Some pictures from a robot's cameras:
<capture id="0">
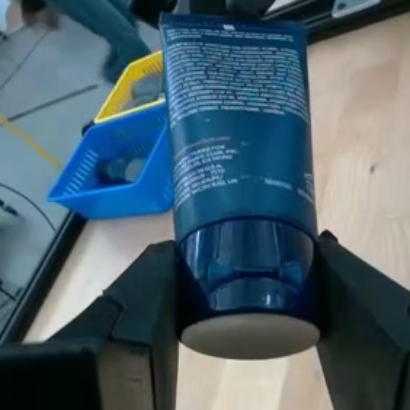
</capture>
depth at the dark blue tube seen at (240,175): 4 inches
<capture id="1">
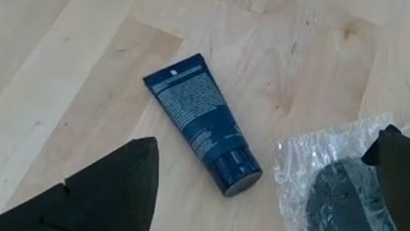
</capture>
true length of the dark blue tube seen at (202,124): 4 inches
